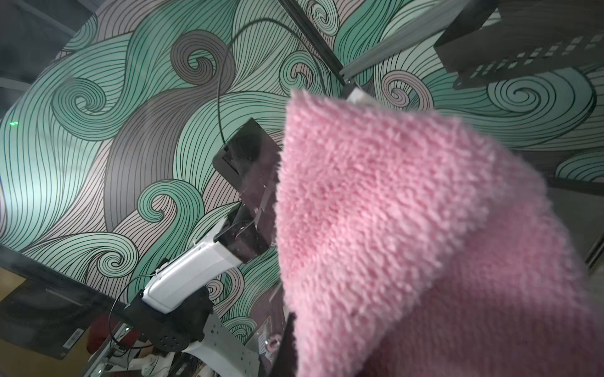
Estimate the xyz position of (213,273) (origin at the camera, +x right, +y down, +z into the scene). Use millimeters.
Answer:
(-140, 121, 316)

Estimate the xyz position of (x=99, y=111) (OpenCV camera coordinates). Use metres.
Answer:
(-0.565, -0.191, 0.576)

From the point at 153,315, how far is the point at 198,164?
0.43 meters

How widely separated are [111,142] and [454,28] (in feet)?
2.67

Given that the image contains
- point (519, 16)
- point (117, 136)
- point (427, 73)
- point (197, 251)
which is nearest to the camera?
point (519, 16)

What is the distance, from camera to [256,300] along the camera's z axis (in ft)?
2.76

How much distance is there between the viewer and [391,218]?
0.05m

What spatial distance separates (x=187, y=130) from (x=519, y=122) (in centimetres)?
83.2

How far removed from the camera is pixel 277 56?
26.97 inches

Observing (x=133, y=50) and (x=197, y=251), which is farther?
(x=133, y=50)

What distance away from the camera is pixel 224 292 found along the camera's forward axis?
790 millimetres

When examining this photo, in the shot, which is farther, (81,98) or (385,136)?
(81,98)

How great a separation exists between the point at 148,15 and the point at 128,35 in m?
0.07

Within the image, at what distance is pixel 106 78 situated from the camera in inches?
22.34

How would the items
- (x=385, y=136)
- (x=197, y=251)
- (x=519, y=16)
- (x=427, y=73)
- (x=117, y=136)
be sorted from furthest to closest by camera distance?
(x=117, y=136), (x=427, y=73), (x=197, y=251), (x=519, y=16), (x=385, y=136)

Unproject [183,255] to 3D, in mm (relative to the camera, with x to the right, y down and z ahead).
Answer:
(-188, 99, 324)

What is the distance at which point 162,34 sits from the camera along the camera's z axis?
1.915 ft

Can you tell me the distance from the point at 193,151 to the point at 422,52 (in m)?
0.67

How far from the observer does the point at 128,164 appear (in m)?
0.62

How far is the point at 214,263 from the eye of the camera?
0.31 m

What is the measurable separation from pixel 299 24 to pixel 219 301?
938 mm

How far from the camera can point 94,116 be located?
57.4 cm

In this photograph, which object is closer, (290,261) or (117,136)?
(290,261)
